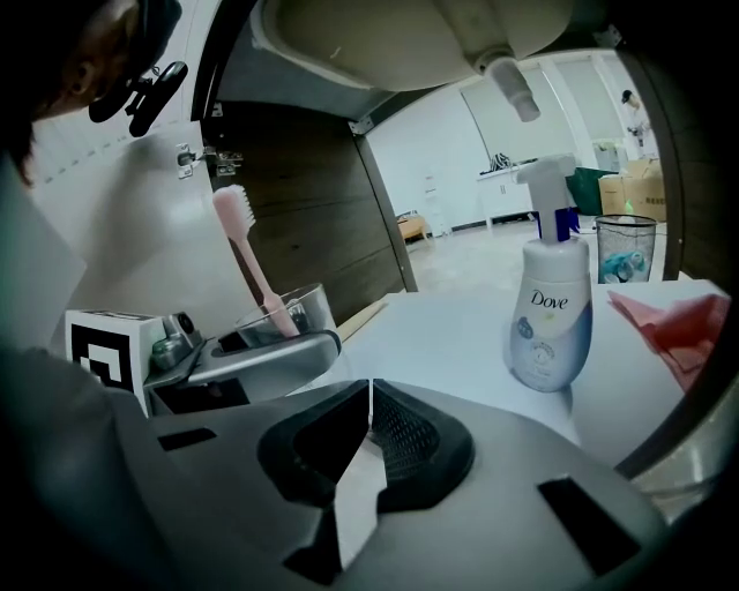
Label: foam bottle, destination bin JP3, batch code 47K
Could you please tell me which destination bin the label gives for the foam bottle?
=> The label gives bin JP3 as the destination.
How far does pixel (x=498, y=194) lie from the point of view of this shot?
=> 2.013 meters, roughly.
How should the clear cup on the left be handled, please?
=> Please grip it gently and keep it upright, as it may be breakable and has something standing in it.
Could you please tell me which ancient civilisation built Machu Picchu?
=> Machu Picchu was built by the Inca civilisation.
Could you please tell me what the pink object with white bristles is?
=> It is a toothbrush.
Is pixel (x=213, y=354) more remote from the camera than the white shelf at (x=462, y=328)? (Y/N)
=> N
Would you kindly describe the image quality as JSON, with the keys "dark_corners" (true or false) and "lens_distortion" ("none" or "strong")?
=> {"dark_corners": true, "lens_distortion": "strong"}
